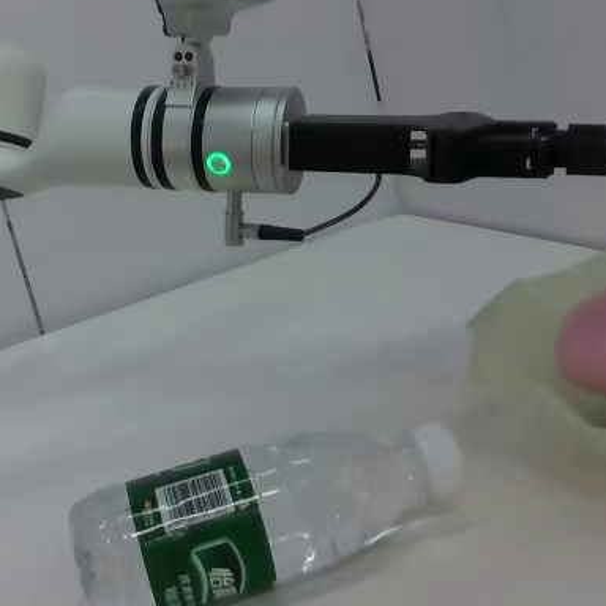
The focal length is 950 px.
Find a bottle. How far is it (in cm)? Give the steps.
Pixel: (270, 521)
Endpoints: (80, 570), (458, 459)
Size in the image = sqrt((458 - 80)^2 + (570 - 459)^2) = 394 px
Physical size: about 17.2 cm
Depth = focal length * physical size / size in the image = 950 * 17.2 / 394 = 41.5 cm
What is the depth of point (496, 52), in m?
0.801
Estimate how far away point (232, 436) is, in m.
0.594
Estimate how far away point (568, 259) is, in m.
0.763
